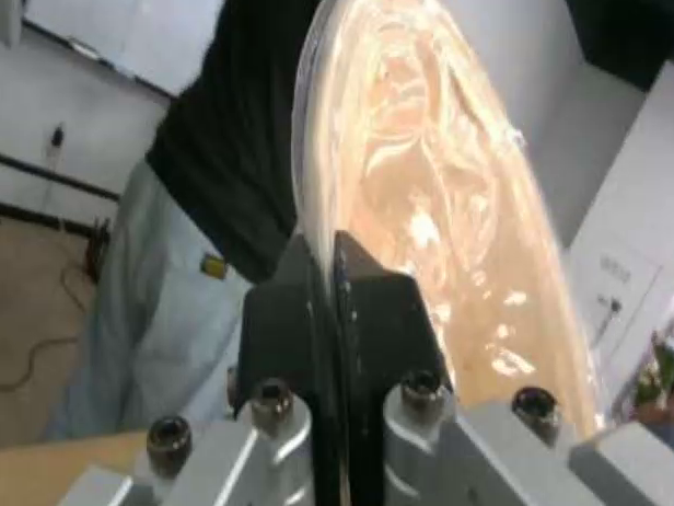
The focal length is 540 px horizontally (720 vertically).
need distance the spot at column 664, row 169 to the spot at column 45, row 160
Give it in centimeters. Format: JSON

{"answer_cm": 465.1}

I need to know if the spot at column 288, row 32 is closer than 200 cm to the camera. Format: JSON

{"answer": true}

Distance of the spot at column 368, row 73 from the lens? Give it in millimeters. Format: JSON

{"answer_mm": 184}

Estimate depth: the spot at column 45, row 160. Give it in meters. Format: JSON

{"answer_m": 2.590}

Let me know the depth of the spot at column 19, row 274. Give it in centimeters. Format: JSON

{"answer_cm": 229.5}

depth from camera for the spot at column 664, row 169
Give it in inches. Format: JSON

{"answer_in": 182.9}

